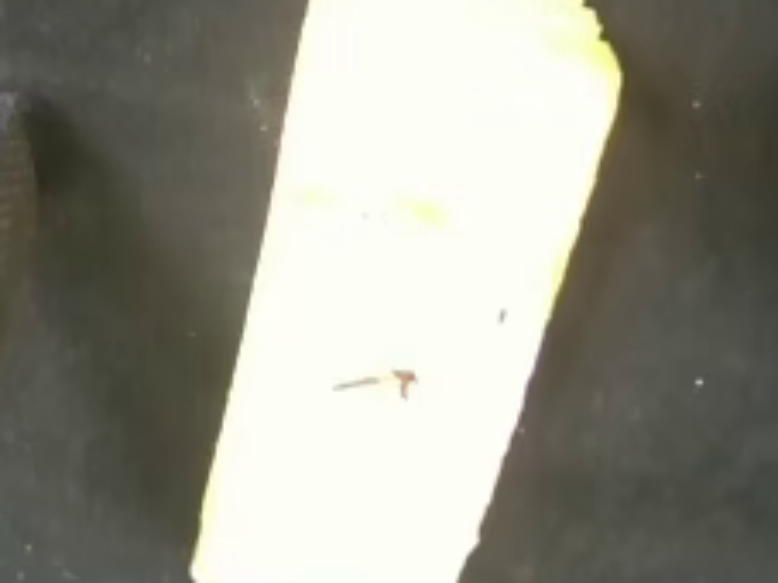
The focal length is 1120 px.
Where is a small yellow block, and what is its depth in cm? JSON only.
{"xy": [454, 80], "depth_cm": 8.7}
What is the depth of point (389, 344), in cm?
9.7
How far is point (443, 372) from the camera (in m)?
0.10
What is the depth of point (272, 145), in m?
0.12
